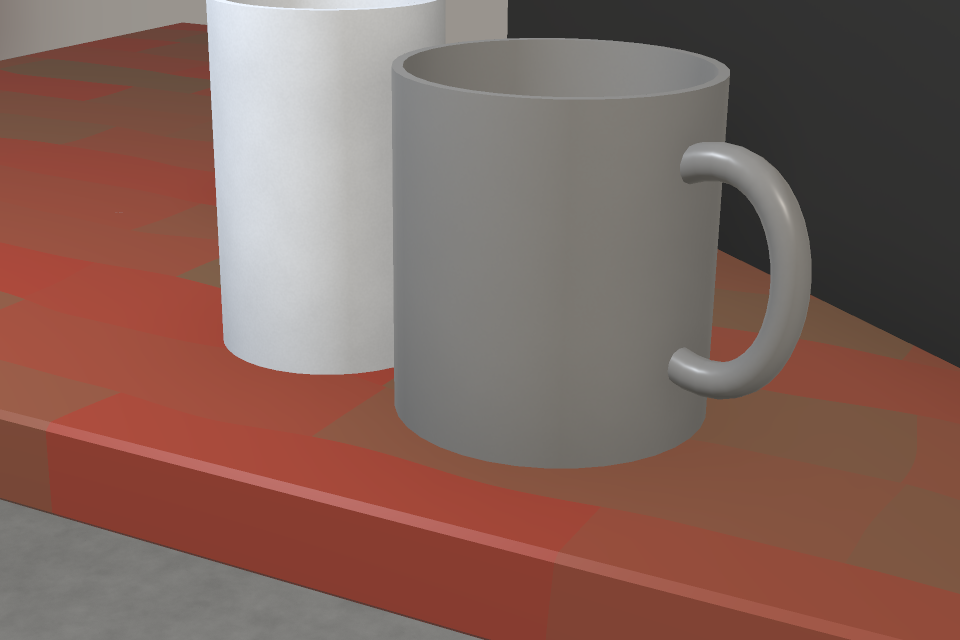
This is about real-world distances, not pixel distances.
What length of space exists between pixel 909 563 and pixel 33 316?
0.982ft

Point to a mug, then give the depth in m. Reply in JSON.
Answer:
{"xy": [309, 175], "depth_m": 0.427}

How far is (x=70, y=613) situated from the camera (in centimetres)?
208.7

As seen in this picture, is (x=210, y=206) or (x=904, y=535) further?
(x=210, y=206)

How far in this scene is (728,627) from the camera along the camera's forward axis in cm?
33.0

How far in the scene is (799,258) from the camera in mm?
357

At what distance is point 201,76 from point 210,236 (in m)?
0.34

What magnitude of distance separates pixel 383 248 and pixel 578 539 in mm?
126

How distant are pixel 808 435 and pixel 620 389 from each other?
6.3 cm

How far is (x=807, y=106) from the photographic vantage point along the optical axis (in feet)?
1.68

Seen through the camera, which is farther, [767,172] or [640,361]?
[640,361]

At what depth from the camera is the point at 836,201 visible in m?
0.51

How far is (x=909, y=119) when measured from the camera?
0.47 m

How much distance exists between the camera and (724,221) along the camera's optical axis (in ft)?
1.87

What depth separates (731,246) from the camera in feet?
1.86

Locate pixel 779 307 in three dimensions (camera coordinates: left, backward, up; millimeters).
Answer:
(-74, -361, 3)

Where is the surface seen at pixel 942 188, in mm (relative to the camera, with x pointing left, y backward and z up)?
(-145, -457, 41)

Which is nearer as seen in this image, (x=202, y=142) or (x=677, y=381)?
(x=677, y=381)
